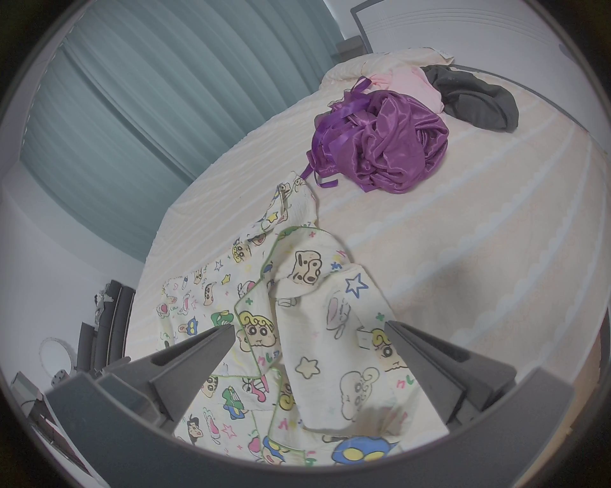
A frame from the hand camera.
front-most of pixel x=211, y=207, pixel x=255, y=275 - Pixel x=255, y=275.
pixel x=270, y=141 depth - 23 inches.
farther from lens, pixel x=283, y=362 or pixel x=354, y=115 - Pixel x=354, y=115.
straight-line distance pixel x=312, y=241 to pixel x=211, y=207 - 18 inches.
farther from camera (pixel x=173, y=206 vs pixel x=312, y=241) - Pixel x=173, y=206.
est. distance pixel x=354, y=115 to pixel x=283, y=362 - 15 inches.
